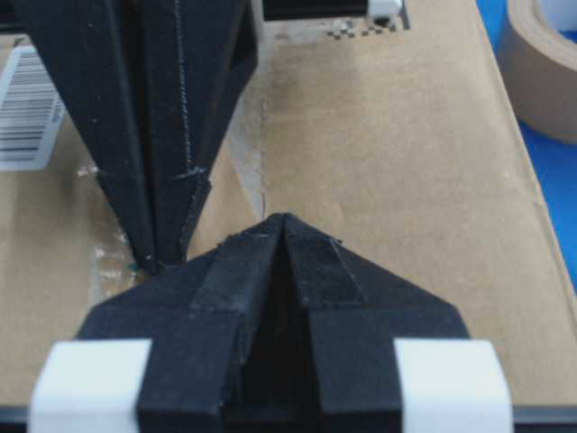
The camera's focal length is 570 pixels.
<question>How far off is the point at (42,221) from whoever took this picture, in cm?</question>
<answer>Maybe 14.9 centimeters.</answer>
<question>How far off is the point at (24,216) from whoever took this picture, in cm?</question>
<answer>Maybe 15.0 centimeters.</answer>
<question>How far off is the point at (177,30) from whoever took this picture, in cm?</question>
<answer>Maybe 10.3 centimeters.</answer>
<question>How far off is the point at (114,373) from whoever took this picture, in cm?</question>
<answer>Maybe 6.4 centimeters.</answer>
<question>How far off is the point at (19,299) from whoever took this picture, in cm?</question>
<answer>Maybe 13.8 centimeters.</answer>
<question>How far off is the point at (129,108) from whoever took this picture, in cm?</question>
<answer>Maybe 11.0 centimeters.</answer>
